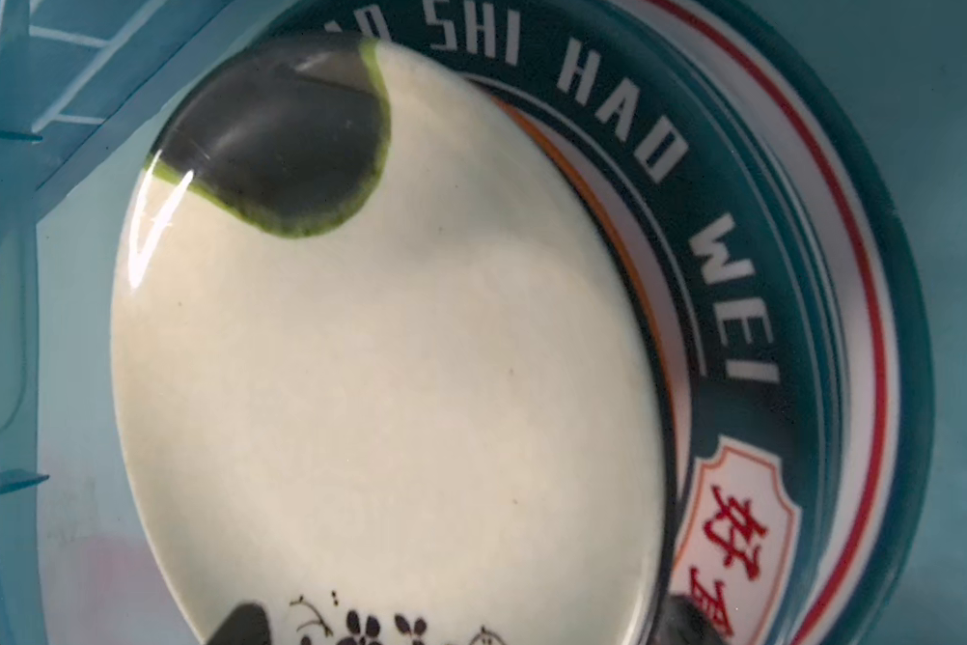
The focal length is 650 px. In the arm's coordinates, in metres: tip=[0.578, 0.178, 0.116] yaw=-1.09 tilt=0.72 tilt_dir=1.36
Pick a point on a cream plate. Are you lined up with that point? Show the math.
Cream plate: at (382, 378)
Where the gripper would land if it went straight down: (545, 540)
Offset right in the picture ≈ -0.041 m
Offset up in the picture ≈ 0.024 m
Picture right, in the arm's axes = (cos(yaw), sin(yaw)) = (cos(-1.09), sin(-1.09)) = (0.462, -0.887)
Picture up, in the arm's axes = (-sin(yaw), cos(yaw)) = (0.887, 0.462)
Move = offset right × picture right + offset up × picture up = -0.041 × (0.462, -0.887) + 0.024 × (0.887, 0.462) = (0.002, 0.047) m
New position = tip + move = (0.578, 0.178) + (0.002, 0.047) = (0.580, 0.225) m
Distance to move = √(0.002² + 0.047²) = 0.047 m
Lined up (within 0.02 m)? 0.047 ≥ 0.02, so no
